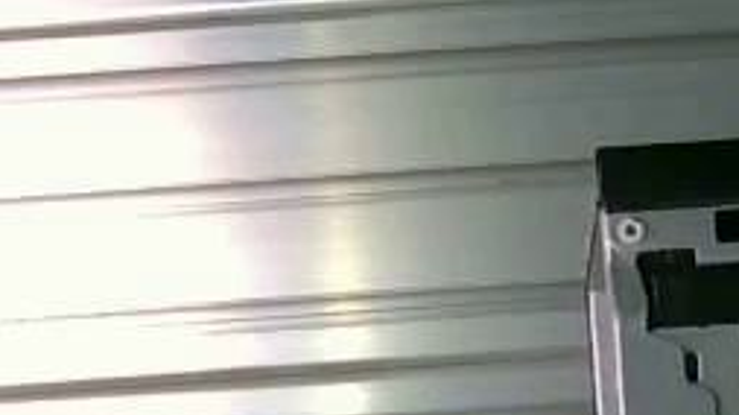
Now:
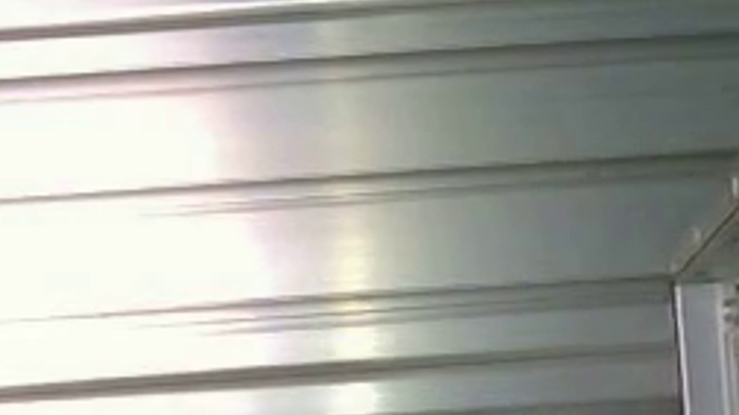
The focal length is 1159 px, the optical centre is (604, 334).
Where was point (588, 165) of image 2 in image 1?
[504, 170]
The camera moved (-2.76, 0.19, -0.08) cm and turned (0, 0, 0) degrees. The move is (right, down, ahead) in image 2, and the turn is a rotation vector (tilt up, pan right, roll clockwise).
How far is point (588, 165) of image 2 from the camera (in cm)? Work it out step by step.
Match in image 1: (504, 170)
Lens distortion: small
With the camera's turn undone = (504, 170) rotated by (0, 0, 0) degrees = (504, 170)
Parallax in x = 504 - 588 = -84 px
Pixels from centre = 504 - 604 = -100 px
Depth = (focal length · move right - pixels from centre · move ahead) / parallax = (1159 · (-2.76) - (-100) · (-0.08)) / (-84) = (-3198.84 - 8) / (-84) = -3206.84 / (-84) = 38.2 cm
